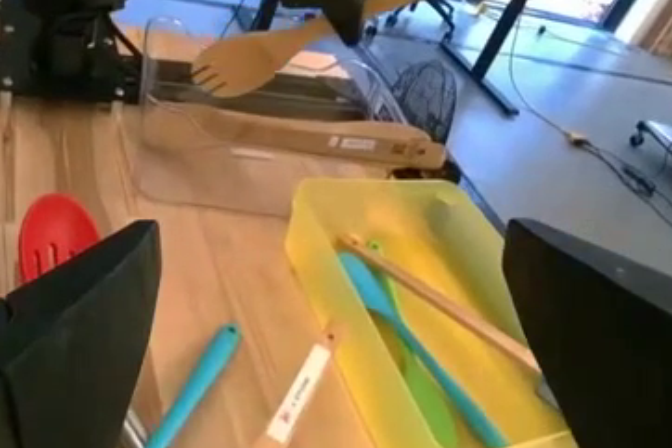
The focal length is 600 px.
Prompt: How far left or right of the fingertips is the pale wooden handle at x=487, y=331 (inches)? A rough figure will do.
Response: 6 right

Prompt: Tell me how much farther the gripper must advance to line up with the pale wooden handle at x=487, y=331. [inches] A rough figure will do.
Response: 11

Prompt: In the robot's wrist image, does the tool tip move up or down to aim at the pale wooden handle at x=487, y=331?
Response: down

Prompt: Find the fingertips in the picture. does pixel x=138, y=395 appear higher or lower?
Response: lower

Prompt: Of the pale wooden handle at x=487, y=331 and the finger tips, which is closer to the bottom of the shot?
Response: the pale wooden handle at x=487, y=331

